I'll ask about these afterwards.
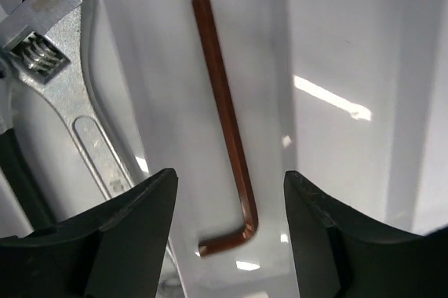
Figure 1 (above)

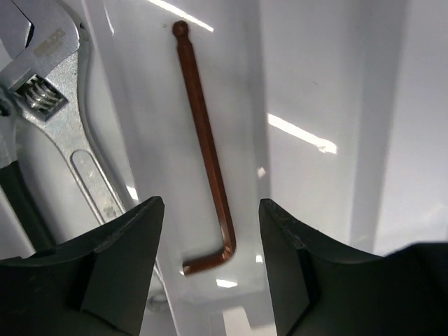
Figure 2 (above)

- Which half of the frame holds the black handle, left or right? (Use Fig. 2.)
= left
